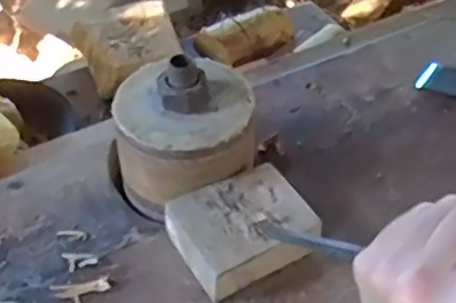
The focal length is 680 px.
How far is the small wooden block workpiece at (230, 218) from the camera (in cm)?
45.9
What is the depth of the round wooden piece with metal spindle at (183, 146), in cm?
49.4
